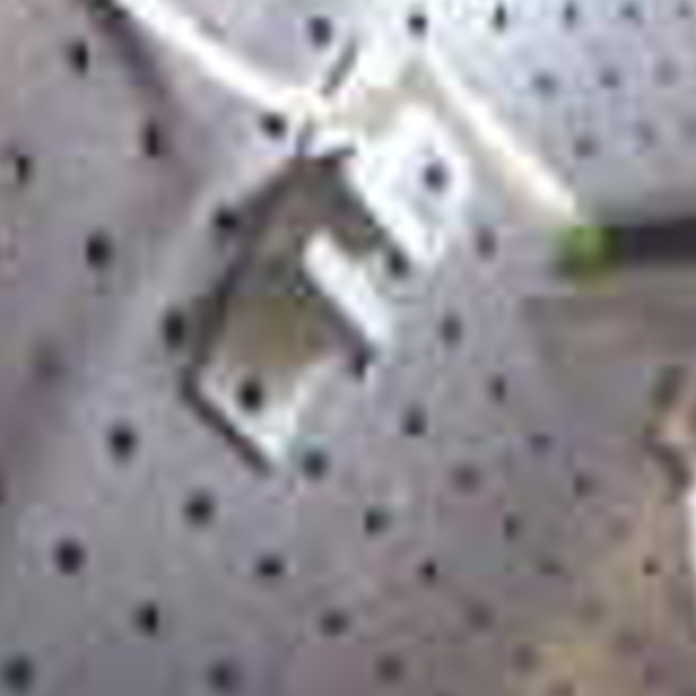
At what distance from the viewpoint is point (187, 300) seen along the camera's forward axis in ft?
0.735

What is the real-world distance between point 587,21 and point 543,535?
0.441 ft

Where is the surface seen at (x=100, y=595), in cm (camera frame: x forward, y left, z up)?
(21.3, 6.0, -4.5)

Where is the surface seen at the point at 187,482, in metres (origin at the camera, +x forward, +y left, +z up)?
(0.225, 0.040, -0.025)

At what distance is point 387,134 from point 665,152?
142 millimetres

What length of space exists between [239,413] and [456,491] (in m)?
0.079

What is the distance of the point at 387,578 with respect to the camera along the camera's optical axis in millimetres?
261

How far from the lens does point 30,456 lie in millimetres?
202

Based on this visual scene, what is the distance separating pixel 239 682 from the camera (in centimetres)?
23.5

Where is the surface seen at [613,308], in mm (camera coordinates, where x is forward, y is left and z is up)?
(118, -35, 4)

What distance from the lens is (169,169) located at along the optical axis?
220 millimetres

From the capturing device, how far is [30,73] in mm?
199

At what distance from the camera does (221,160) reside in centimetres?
22.8

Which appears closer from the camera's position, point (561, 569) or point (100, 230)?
point (100, 230)

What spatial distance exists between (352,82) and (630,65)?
0.129 metres

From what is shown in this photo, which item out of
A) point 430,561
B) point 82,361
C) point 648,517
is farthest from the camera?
point 648,517

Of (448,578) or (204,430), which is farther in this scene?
(448,578)

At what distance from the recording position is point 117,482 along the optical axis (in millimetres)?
215

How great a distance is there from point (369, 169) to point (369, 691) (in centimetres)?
11.4

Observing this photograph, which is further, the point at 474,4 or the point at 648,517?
the point at 648,517

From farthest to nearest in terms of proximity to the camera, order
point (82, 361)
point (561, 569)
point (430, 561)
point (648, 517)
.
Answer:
1. point (648, 517)
2. point (561, 569)
3. point (430, 561)
4. point (82, 361)

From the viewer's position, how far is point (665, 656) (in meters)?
0.342

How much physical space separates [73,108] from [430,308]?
0.113 m
